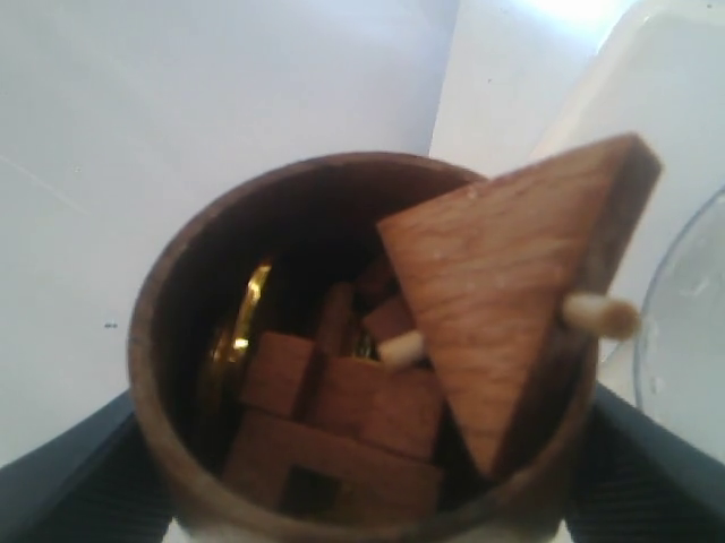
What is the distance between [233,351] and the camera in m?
0.11

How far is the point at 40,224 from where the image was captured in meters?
0.49

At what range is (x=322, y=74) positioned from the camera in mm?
638

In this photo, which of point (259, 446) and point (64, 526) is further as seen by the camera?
point (259, 446)

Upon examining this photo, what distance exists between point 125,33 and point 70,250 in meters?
0.22

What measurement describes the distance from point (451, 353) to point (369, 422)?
0.02 meters

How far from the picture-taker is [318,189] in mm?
109

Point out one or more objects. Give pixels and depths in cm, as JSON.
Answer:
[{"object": "triangular block", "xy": [510, 307], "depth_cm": 7.5}]

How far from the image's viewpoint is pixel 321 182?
4.26 inches

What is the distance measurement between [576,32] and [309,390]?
0.45m

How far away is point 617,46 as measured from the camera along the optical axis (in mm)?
383

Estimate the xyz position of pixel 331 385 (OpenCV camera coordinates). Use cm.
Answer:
(-0.5, 2.3, 9.4)

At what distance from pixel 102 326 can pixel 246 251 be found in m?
0.45

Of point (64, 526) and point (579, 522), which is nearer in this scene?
point (64, 526)

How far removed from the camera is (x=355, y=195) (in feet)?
0.37

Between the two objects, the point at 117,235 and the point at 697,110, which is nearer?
the point at 697,110

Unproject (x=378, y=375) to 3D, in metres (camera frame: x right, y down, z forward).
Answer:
(0.003, 0.021, 0.092)

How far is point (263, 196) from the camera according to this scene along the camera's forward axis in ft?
0.34
